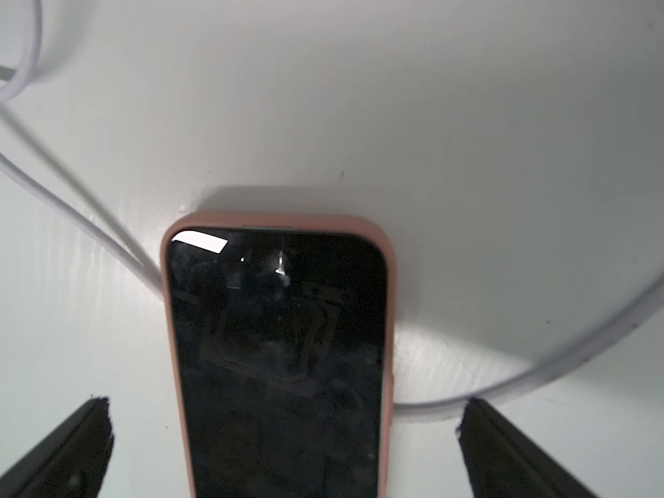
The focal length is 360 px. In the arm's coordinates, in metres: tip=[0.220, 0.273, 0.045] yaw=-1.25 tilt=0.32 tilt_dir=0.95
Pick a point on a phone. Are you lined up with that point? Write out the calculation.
Phone: pixel (279, 288)
Going straight down, the gripper lands at: (300, 364)
Error right in the picture ~ -0.007 m
Error up in the picture ~ 0.024 m
Picture right, in the arm's axes = (cos(yaw), sin(yaw)) = (cos(-1.25), sin(-1.25)) = (0.315, -0.949)
Picture up, in the arm's axes = (-sin(yaw), cos(yaw)) = (0.949, 0.315)
Move = error right * picture right + error up * picture up = -0.007 * (0.315, -0.949) + 0.024 * (0.949, 0.315) = (0.021, 0.014) m
Goal = tip + move = (0.220, 0.273) + (0.021, 0.014) = (0.241, 0.287) m
Distance to move = sqrt(0.021**2 + 0.014**2) = 0.025 m
Lined up (within 0.02 m)? 0.025 >= 0.02, so no
